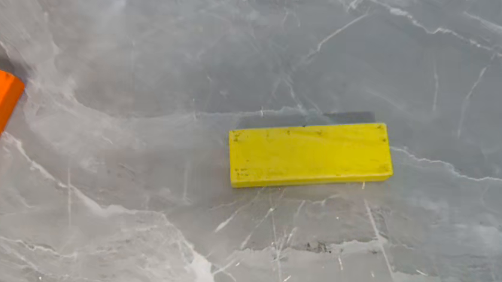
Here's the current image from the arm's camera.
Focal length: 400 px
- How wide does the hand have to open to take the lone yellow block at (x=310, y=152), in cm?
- 3.1 centimeters
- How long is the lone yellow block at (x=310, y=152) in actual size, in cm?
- 8.9 centimeters
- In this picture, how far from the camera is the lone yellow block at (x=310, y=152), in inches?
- 8.9 inches
